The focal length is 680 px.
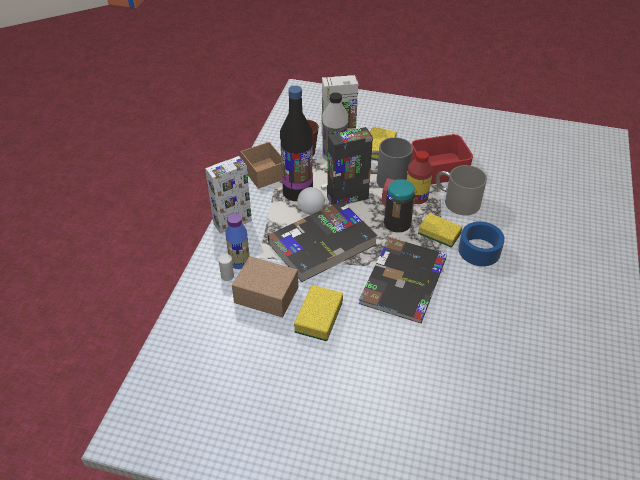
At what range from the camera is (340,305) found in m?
1.452

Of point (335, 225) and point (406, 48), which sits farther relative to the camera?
point (406, 48)

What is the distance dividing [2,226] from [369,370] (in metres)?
2.041

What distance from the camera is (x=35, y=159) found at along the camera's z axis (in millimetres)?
3108

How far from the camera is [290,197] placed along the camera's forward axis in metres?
1.693

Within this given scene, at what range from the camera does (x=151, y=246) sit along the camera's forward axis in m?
2.725

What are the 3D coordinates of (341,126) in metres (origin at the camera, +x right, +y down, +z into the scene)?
(0.054, -0.287, 1.726)

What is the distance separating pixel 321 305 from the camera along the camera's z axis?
1.424m

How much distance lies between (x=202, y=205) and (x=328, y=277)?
1.484 metres

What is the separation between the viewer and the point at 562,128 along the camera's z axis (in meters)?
1.915

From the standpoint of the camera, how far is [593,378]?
134.0 centimetres

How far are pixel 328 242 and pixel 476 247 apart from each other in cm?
33.1

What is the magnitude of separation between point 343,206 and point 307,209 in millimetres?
87

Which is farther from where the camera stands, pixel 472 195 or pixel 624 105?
pixel 624 105

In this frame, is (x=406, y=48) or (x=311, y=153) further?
(x=406, y=48)

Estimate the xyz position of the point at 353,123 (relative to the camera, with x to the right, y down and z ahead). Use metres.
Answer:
(0.090, -0.313, 1.832)

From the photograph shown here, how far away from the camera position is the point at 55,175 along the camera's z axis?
3.029m
